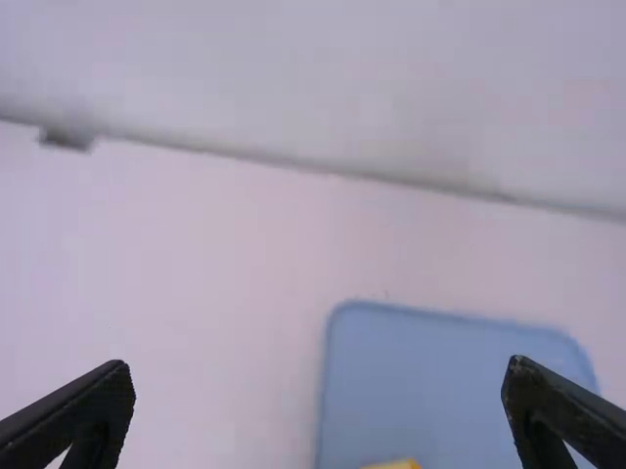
Query: Give me the depth of the spot at pixel (100, 32).
Result: approximately 15.8 in
Query: For the log: distance between the spot at pixel (300, 138) and the spot at pixel (459, 370)?
Result: approximately 12.7 in
Query: Estimate the distance from the camera to the spot at pixel (459, 370).
Result: approximately 14.6 in
Query: Camera distance of the spot at pixel (112, 178)?
Result: approximately 18.1 in
Query: Say the depth of the spot at pixel (175, 53).
Result: approximately 16.2 in
